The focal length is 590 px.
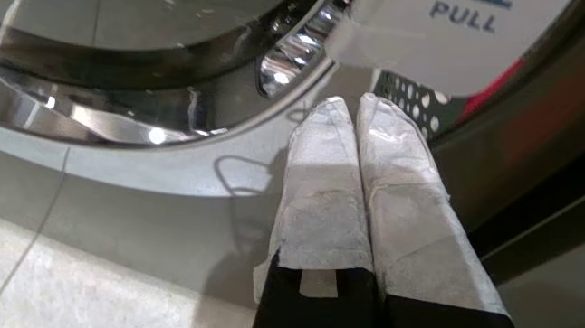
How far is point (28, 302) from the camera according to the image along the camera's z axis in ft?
2.153

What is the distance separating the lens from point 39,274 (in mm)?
670

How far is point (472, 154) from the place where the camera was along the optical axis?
277 mm

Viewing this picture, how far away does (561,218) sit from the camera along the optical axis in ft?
1.071

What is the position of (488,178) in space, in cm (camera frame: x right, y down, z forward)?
(9.9, 0.7, 29.6)

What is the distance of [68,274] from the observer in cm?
67.6

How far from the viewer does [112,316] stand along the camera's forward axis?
0.666 meters

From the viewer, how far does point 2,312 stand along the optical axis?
0.648 metres

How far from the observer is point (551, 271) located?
34.4 cm

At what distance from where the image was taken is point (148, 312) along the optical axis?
67.5cm

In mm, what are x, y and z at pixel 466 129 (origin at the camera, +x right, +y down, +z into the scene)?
(78, -16, 261)
